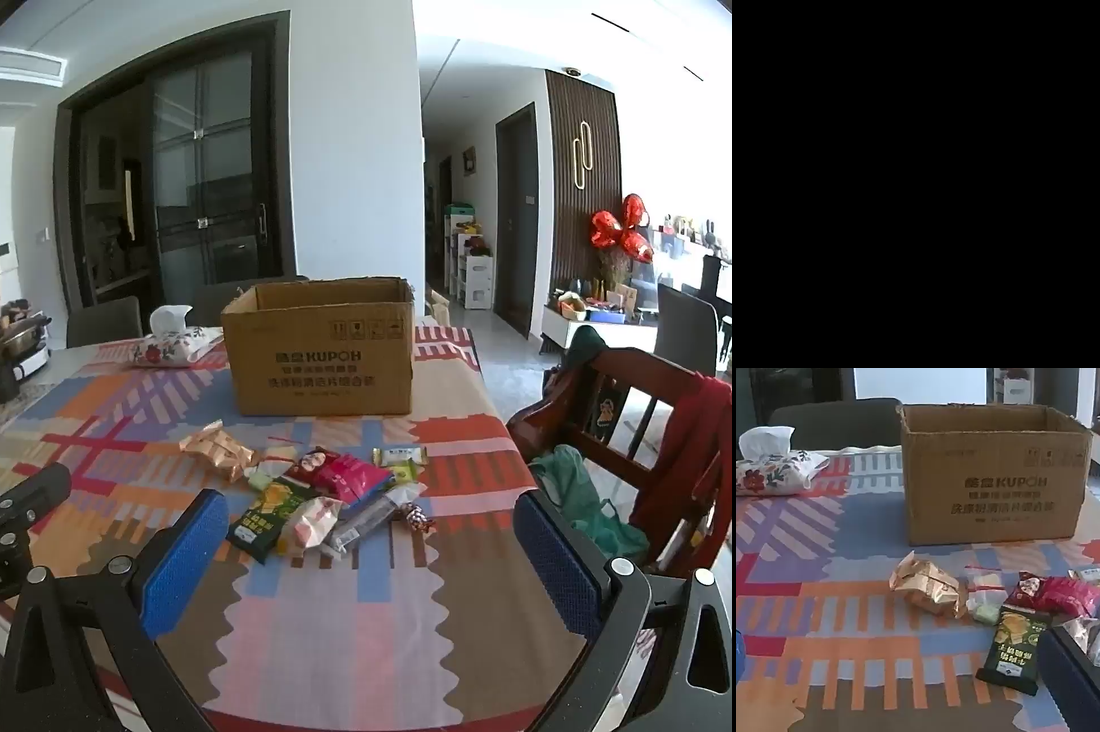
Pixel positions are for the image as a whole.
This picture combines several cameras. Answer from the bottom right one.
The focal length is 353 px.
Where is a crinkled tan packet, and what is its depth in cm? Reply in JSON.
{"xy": [930, 588], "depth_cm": 32.3}
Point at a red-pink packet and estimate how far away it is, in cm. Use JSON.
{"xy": [1058, 594], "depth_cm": 30.7}
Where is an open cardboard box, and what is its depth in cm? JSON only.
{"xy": [994, 478], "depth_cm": 38.9}
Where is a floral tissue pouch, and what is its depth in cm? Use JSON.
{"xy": [772, 475], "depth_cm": 58.7}
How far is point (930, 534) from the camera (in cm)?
43.3
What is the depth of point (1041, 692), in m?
0.244
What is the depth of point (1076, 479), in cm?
38.7
